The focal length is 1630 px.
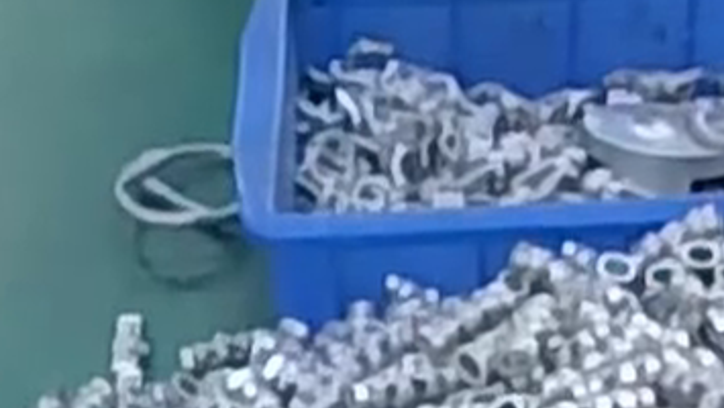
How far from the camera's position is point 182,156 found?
63.8 cm

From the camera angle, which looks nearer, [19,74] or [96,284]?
[96,284]

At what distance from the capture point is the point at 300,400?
0.449 meters

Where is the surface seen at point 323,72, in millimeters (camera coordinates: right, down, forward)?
(-15, -50, 627)

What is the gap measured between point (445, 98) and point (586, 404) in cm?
23.1

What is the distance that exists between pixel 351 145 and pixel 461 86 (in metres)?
0.065

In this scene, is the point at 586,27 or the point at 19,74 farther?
the point at 19,74

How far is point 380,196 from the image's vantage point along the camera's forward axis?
1.897ft

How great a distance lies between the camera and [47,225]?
0.630 metres

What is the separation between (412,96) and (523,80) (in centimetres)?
6.0

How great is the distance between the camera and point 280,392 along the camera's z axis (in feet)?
1.496

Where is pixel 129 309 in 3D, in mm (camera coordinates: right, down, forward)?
(-85, 38, 595)

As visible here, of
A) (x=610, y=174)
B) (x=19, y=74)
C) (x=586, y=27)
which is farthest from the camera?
(x=19, y=74)

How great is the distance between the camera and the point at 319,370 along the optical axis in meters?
0.467

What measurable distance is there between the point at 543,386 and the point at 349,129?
209 mm

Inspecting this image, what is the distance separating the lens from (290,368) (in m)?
0.470

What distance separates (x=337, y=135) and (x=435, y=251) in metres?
0.107

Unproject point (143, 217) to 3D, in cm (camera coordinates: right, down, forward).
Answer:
(-8.3, 0.5, 62.2)

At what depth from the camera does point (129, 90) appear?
0.705 metres

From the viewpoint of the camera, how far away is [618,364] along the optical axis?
410 millimetres

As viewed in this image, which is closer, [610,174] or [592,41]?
[610,174]

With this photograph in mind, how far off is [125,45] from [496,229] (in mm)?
285

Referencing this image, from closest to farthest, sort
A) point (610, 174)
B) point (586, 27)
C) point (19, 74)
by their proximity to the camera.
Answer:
point (610, 174)
point (586, 27)
point (19, 74)
